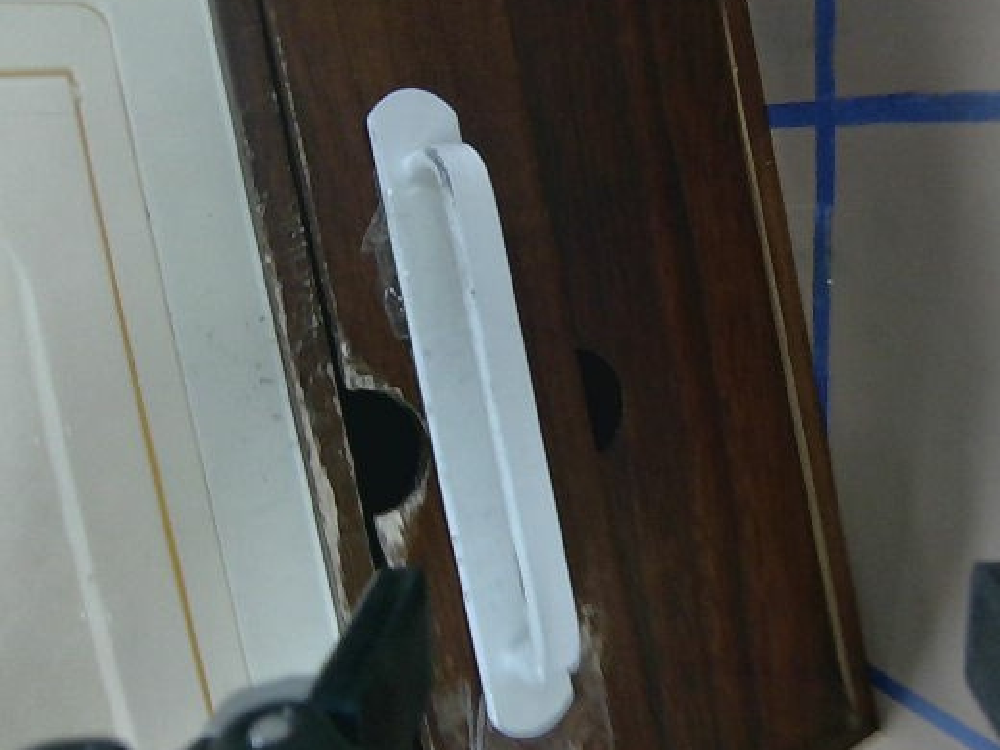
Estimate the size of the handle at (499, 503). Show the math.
Physical size ≈ 20.9 cm
Edges: (416, 91), (545, 732)
Apparent size = √((545 - 416)² + (732 - 91)²) = 654 px
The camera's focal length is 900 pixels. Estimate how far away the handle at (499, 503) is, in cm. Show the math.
Depth = focal length · physical size / apparent size = 900 · 20.9 / 654 = 28.8 cm
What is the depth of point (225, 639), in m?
0.262
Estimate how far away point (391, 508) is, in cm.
27.6
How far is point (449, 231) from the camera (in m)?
0.273
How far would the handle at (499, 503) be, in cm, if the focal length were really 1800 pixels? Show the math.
Depth = focal length · physical size / apparent size = 1800 · 20.9 / 654 = 57.5 cm
